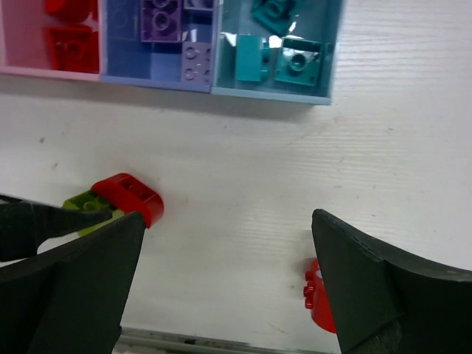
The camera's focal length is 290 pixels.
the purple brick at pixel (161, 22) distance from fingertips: 0.17 metres.
